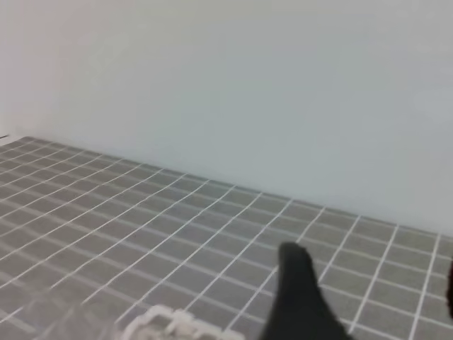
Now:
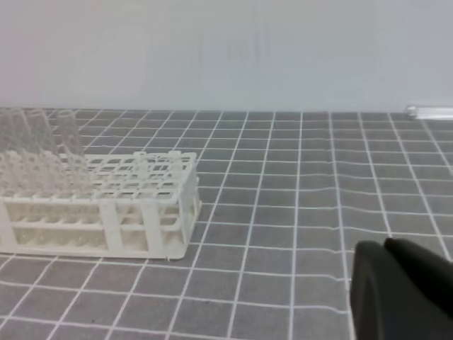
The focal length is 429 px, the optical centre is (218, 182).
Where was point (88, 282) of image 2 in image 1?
out of view
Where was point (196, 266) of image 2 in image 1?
out of view
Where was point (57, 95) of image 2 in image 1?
[238, 176]
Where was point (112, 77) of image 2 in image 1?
[315, 169]
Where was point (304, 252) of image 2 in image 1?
out of view
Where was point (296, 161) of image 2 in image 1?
out of view
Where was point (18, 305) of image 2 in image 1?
out of view
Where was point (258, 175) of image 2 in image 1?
out of view
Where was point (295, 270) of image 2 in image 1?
out of view
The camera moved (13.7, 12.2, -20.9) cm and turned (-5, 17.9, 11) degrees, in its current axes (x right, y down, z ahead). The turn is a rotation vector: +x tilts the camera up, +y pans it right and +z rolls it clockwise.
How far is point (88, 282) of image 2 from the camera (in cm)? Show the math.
In image 1: out of view, so can't triangulate
Estimated depth: about 40.5 cm
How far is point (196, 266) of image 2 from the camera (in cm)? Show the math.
In image 1: out of view, so can't triangulate
Estimated depth: about 41.6 cm
